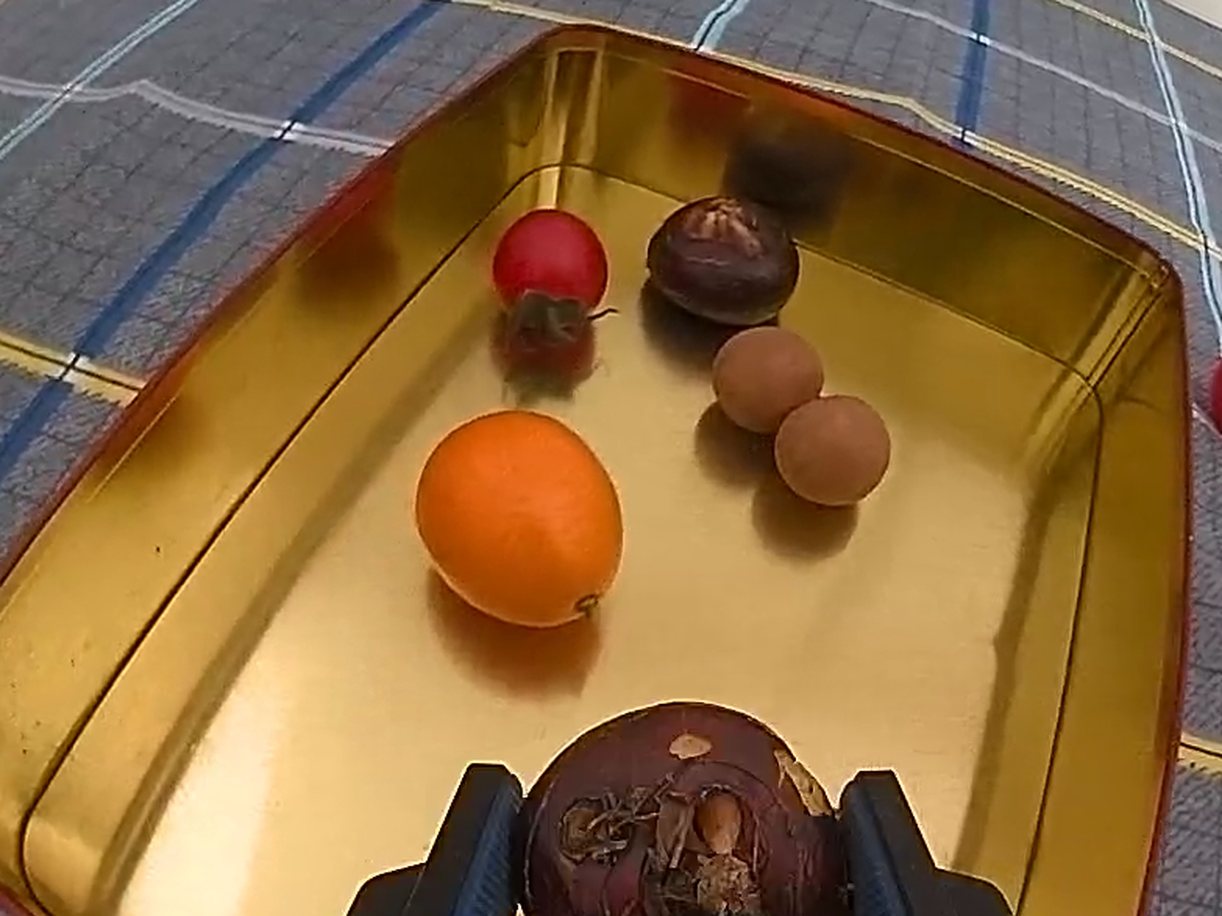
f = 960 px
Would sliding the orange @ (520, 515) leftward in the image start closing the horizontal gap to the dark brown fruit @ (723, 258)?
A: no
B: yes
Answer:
A
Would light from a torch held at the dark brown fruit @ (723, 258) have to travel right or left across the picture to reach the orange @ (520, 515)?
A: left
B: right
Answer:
A
